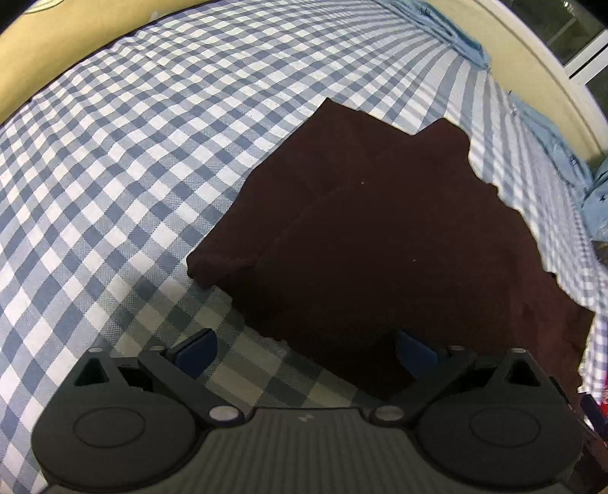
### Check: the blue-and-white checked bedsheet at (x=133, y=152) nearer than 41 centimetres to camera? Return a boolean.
true

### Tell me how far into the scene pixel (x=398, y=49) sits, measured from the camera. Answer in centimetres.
42.8 centimetres

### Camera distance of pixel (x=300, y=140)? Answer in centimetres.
23.1 centimetres

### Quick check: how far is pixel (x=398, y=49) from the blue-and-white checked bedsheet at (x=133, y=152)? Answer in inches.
21.2 inches

